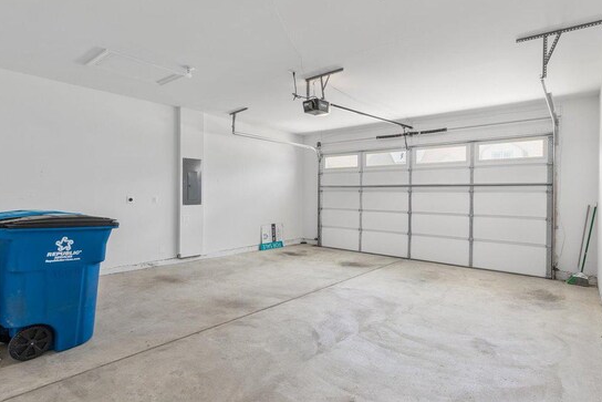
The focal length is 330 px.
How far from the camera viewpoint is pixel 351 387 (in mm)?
2322

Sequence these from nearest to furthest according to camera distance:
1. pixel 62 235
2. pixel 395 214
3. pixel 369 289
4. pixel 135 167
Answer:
pixel 62 235, pixel 369 289, pixel 135 167, pixel 395 214

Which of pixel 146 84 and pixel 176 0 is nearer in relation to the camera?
pixel 176 0

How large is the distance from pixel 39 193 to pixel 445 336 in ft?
18.2

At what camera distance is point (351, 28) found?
3.12 metres

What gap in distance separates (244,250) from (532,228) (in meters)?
5.74

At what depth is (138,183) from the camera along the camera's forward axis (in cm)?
592

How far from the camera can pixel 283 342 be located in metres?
3.02

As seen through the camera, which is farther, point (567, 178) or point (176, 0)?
point (567, 178)

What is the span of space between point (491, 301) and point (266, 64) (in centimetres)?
413

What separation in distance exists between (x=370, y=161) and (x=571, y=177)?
3.82m

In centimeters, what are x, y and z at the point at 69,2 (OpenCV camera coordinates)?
(-194, -166, 285)

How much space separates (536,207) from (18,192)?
26.0ft

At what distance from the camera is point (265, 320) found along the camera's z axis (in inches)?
140

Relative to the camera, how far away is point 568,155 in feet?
17.1

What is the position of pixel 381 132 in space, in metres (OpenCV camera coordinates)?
(1.85, -1.58, 7.52)

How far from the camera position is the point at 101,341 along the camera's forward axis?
120 inches

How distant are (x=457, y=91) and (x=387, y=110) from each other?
1.44m

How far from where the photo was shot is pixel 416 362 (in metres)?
2.65

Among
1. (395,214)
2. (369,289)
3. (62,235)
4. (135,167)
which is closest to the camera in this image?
(62,235)

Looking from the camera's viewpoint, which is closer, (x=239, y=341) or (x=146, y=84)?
(x=239, y=341)

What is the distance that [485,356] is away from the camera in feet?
9.01

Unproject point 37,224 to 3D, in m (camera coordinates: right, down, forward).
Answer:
(-2.00, 0.17, 2.61)
